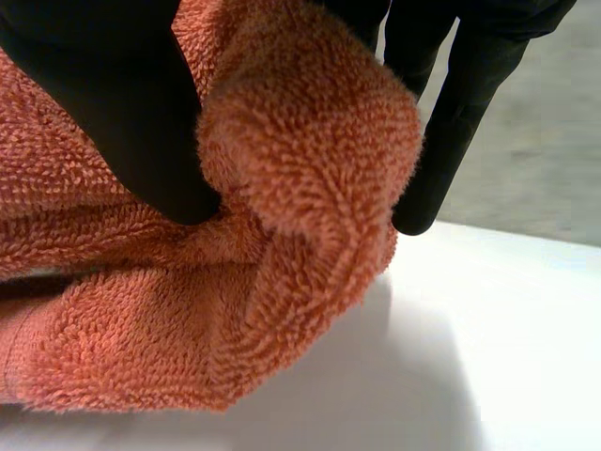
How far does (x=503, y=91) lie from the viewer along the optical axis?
1.585 feet

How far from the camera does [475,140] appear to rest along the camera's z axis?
19.97 inches

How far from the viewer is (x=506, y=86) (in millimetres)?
481

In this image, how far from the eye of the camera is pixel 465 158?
0.517 m
